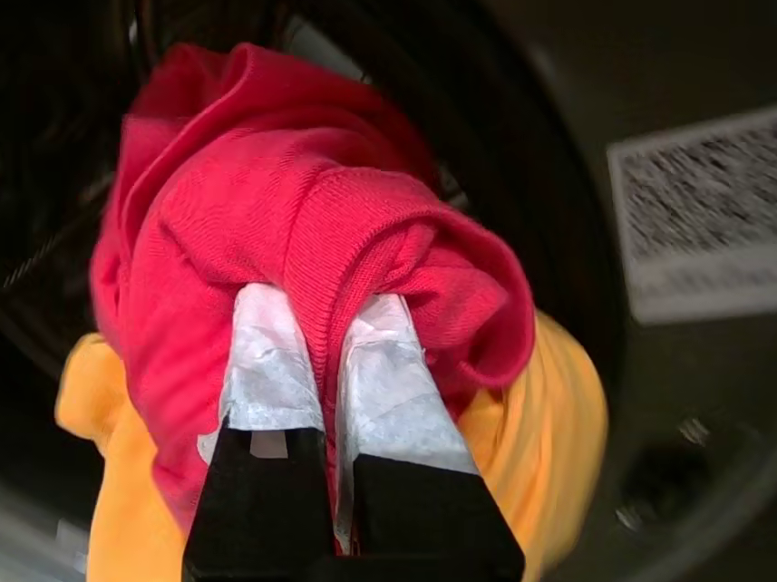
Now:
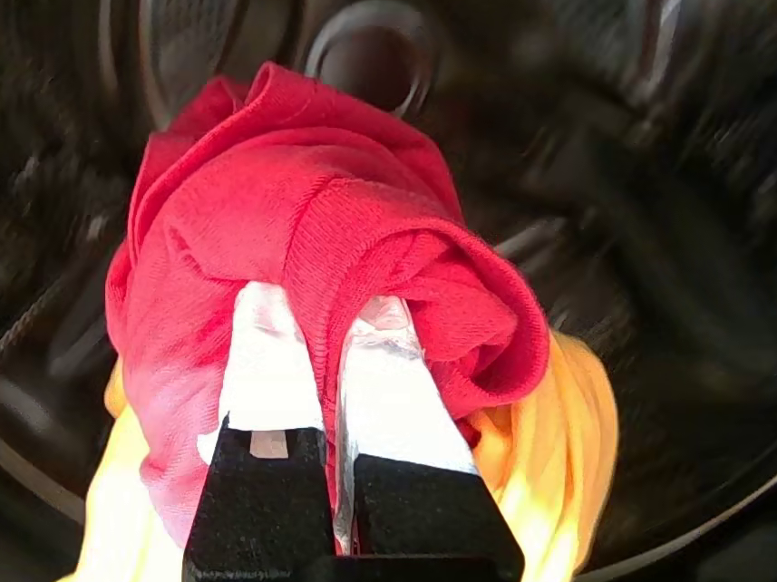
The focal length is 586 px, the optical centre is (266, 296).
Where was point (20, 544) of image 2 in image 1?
[30, 399]
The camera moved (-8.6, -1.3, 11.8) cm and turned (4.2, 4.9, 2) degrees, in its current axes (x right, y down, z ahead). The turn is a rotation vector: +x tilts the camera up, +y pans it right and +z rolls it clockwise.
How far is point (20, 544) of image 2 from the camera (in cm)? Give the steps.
Same point in image 1: (30, 399)
Lens distortion: small
With the camera's turn undone = (30, 399) rotated by (-4.2, -4.9, -2) degrees = (-30, 459)
Disparity in y = 459 - 544 = -85 px
Pixels from centre = 459 - 296 = 163 px
Depth = (focal length * move down - pixels from centre * move ahead) / disparity = (586 * (-1.3) - 163 * 11.8) / (-85) = (-761.8 - 1923.4) / (-85) = -2685.2 / (-85) = 31.6 cm
